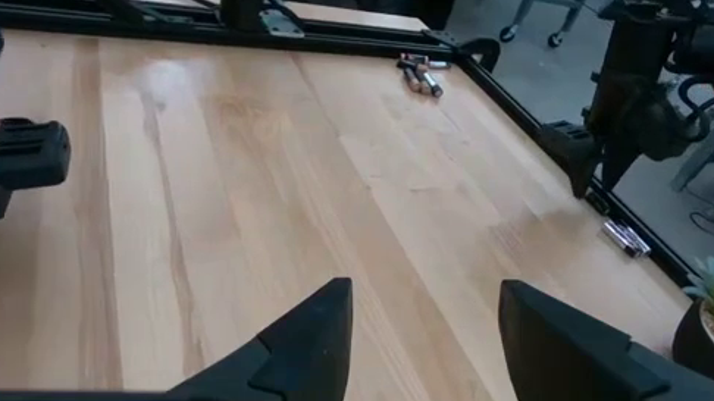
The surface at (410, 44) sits 777 mm from the camera.
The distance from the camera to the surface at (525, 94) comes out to 3055 mm.
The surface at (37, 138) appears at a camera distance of 304 mm.
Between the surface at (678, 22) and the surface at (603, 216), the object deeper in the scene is the surface at (603, 216).
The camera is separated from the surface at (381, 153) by 552 mm.
